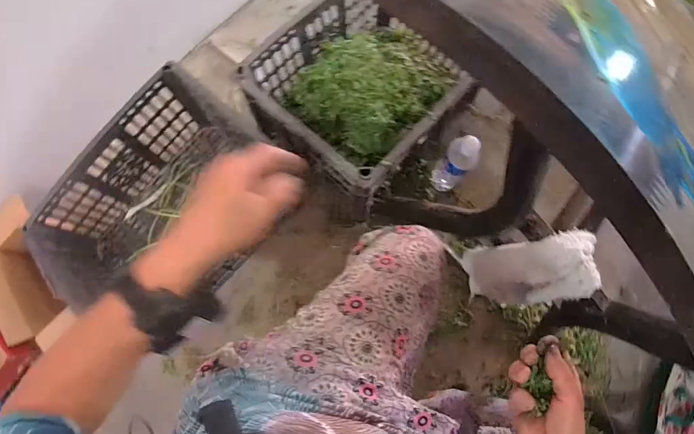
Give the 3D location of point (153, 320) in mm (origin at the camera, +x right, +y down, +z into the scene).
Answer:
(-140, 76, 271)

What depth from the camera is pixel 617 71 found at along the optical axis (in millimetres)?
220

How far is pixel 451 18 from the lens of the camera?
0.760 feet

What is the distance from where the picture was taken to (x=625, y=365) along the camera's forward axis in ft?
2.971

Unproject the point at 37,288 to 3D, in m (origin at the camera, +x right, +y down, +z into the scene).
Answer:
(-0.770, 0.173, 0.820)

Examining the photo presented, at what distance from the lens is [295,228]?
929mm

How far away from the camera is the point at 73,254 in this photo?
2.654 ft

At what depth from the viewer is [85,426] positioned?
0.225 m

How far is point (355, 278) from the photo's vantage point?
1.530 ft

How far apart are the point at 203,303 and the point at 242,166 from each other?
0.114 metres

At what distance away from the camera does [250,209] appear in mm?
304

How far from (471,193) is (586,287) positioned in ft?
1.700

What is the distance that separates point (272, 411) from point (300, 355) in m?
0.064

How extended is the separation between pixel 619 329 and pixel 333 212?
0.678 meters

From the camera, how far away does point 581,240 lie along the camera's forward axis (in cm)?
50.2

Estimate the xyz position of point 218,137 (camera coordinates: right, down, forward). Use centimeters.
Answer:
(-32.2, -20.8, 101.2)
